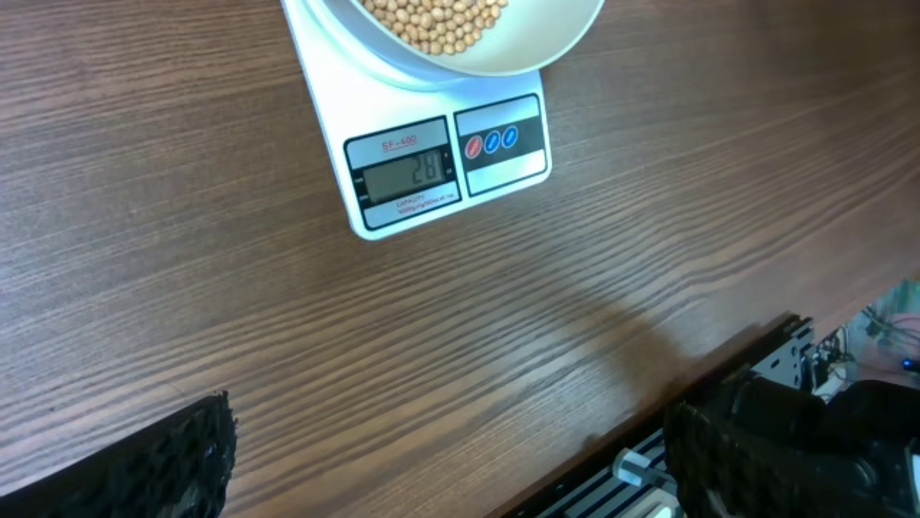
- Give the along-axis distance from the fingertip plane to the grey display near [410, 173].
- 20.9 centimeters
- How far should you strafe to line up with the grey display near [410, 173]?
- 3.1 centimeters left
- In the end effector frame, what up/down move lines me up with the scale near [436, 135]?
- 1.4 centimeters up
